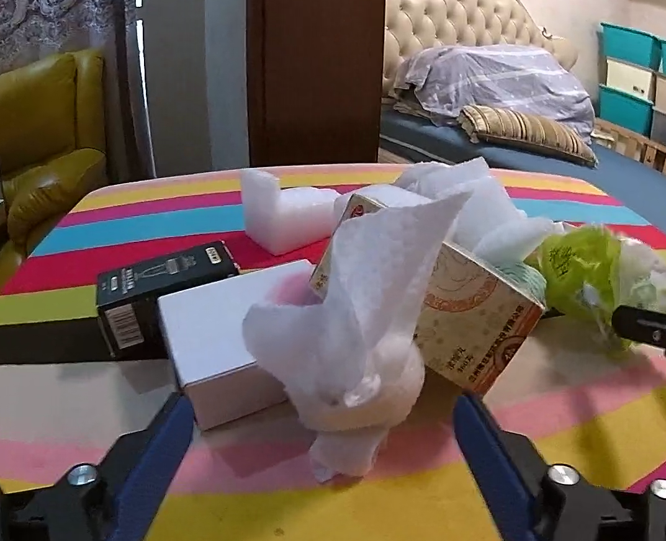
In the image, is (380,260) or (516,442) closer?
(516,442)

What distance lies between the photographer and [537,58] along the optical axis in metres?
1.71

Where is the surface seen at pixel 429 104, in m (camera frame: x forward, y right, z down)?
(1.602, 0.441, -0.763)

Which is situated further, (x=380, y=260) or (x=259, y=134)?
(x=259, y=134)

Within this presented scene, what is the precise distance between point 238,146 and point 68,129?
0.67 meters

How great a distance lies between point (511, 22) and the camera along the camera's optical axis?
6.409ft

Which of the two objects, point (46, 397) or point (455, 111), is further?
point (455, 111)

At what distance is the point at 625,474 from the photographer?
0.13 m

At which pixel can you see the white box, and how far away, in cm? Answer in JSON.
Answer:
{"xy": [223, 340], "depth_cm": 16.6}

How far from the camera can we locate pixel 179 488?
13.6cm

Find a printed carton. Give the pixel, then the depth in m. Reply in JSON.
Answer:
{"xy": [472, 316], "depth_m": 0.155}

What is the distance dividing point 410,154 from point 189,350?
1647 mm

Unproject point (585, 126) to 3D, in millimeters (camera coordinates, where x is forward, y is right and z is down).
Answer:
(1848, 1533, -907)

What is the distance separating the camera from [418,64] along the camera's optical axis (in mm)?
1594

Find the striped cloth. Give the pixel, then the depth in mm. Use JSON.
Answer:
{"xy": [323, 539], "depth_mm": 121}

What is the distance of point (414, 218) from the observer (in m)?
0.11

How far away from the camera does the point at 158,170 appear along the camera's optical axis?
4.702 ft

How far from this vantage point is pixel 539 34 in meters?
2.10

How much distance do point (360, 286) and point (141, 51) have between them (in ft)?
5.22

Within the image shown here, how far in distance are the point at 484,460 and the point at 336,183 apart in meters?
0.40

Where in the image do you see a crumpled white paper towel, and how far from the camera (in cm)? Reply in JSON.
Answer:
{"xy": [359, 335], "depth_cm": 11.6}
